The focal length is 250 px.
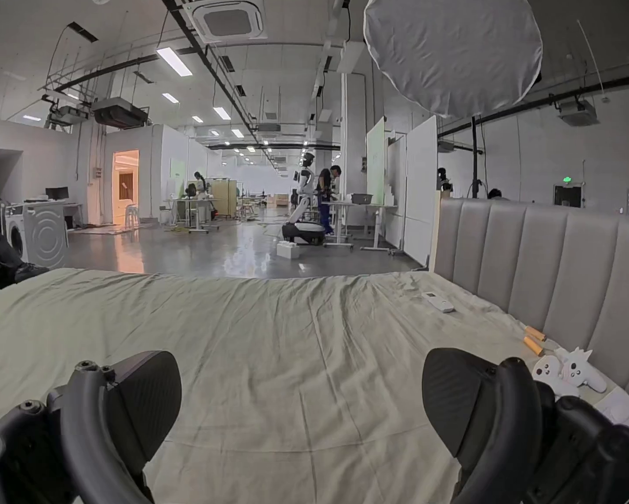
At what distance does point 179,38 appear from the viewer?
306.9cm

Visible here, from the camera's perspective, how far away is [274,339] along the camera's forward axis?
0.570 metres

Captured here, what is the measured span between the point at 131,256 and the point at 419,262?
161.53 inches

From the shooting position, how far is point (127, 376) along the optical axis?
62 millimetres

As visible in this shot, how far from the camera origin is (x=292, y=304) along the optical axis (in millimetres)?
777

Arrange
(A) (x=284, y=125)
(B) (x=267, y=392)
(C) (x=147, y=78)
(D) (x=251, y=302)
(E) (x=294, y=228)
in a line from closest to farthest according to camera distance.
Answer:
(B) (x=267, y=392) → (D) (x=251, y=302) → (E) (x=294, y=228) → (C) (x=147, y=78) → (A) (x=284, y=125)

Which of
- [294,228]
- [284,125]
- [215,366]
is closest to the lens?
[215,366]

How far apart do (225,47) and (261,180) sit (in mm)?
4010

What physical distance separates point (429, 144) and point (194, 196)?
5380 mm

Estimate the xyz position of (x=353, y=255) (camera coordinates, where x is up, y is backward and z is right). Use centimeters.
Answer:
(-5.6, -359.1, 56.4)

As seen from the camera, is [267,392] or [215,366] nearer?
[267,392]

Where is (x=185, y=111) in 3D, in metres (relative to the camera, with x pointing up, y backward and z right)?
(4.300, -6.188, -3.953)

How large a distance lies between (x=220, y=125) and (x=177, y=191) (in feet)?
8.332

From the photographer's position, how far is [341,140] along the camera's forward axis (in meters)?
5.858

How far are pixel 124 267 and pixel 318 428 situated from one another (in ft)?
11.359

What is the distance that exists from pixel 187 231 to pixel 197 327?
17.416 feet

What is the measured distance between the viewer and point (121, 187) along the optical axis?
582.5 cm

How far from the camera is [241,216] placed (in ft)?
22.564

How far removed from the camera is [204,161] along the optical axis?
6793mm

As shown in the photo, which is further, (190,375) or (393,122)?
(393,122)

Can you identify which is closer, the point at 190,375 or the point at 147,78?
the point at 190,375

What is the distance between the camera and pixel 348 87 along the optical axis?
537.8cm

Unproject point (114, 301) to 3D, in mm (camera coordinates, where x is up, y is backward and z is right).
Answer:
(-176, -653, -670)
